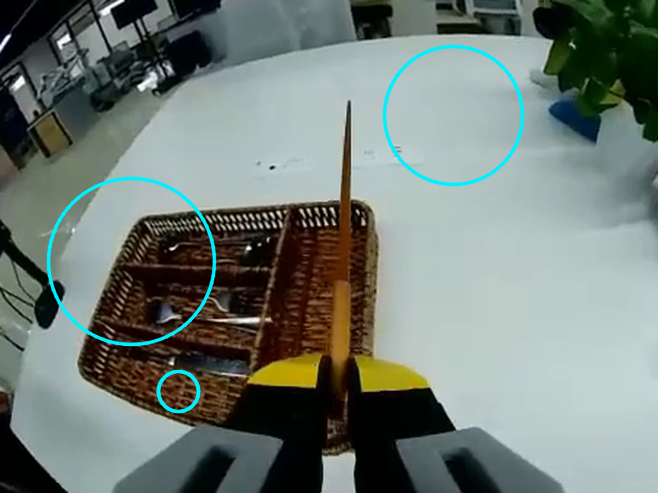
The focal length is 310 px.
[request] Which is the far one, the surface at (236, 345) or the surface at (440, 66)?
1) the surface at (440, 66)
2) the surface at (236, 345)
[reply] 1
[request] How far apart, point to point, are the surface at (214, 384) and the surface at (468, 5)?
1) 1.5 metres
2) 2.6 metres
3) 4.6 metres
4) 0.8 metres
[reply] 2
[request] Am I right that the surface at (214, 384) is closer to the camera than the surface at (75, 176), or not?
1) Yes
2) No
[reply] 1
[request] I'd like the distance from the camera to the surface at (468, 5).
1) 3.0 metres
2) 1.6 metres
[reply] 2
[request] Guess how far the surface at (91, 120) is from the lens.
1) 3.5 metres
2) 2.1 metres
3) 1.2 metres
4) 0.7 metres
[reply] 1
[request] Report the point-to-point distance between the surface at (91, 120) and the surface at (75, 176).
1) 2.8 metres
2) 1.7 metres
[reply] 2
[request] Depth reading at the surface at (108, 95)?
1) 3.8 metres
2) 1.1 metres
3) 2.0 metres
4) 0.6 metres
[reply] 1
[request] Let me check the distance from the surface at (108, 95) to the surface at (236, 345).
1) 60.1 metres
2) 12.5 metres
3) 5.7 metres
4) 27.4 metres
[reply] 3
